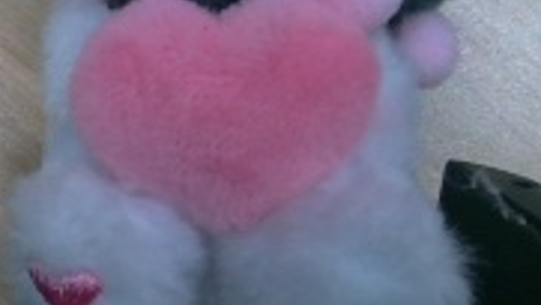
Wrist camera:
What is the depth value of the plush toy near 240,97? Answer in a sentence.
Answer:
The range from the camera to the plush toy near 240,97 is 6.6 centimetres.
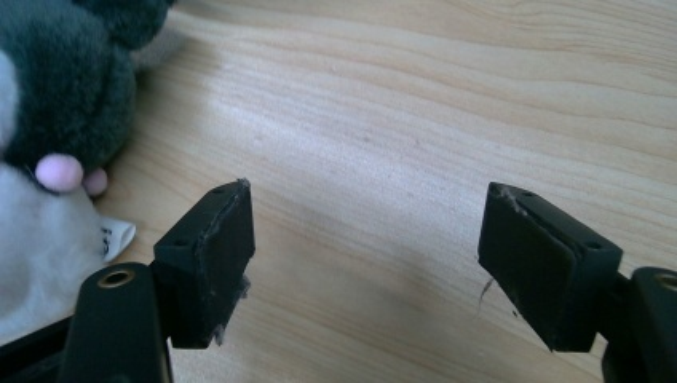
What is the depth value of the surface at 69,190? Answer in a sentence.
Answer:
The range from the camera to the surface at 69,190 is 9.6 centimetres.
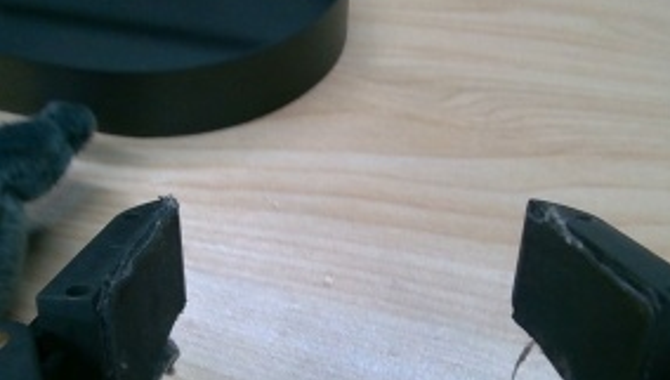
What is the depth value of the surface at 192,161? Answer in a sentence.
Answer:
The range from the camera to the surface at 192,161 is 18.2 centimetres.
